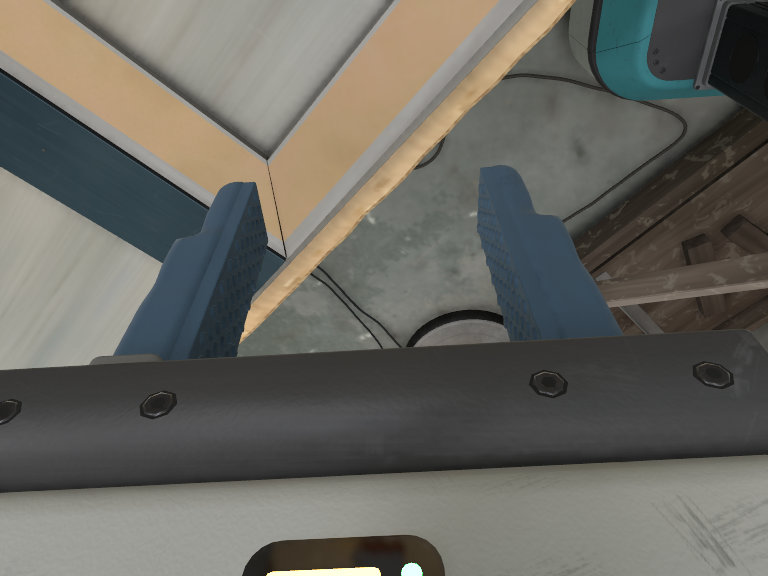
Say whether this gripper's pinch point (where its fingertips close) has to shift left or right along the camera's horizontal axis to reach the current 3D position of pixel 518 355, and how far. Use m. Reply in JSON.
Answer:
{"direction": "right", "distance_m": 0.022}

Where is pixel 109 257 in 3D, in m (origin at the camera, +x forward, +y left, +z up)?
(0.397, 0.194, 0.022)

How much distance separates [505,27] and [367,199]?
133 millimetres

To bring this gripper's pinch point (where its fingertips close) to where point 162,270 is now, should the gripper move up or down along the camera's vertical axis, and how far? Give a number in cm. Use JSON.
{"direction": "down", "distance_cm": 2.0}

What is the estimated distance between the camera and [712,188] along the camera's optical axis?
3.826 feet

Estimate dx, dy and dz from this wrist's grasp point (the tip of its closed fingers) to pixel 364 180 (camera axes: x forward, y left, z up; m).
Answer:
(0.202, 0.009, 0.046)

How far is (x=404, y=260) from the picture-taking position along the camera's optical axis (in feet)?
4.497

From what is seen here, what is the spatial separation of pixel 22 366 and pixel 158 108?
27.1 cm

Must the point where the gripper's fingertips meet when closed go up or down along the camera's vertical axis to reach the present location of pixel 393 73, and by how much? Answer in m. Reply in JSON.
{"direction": "up", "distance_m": 0.096}

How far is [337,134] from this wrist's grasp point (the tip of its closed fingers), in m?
0.188

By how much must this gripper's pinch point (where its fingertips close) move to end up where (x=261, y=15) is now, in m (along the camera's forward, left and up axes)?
(0.142, 0.062, 0.124)

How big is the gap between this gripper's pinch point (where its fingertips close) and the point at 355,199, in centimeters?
21.8

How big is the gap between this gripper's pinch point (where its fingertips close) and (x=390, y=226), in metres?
1.157

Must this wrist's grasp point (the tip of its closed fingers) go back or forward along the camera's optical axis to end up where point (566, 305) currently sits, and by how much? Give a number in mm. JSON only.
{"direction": "back", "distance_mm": 59}

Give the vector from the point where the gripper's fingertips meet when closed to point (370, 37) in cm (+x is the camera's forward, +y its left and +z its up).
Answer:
(14.1, 0.3, 11.2)

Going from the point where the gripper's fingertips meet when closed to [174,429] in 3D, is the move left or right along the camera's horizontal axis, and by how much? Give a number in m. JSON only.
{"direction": "left", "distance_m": 0.022}

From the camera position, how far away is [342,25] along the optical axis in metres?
0.308

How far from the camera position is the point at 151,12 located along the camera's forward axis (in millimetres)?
303

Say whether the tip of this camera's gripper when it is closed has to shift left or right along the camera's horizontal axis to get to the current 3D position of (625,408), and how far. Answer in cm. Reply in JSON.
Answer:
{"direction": "right", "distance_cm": 3.3}

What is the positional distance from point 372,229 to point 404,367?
4.102 ft
